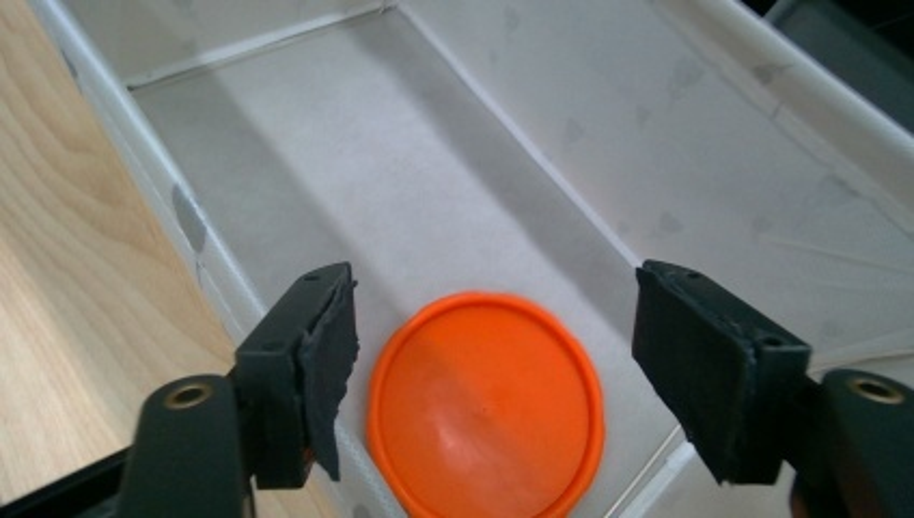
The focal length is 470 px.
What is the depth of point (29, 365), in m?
0.267
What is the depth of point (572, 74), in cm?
34.3
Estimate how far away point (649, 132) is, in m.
0.318
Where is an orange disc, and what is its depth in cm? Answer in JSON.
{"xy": [486, 406], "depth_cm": 30.2}
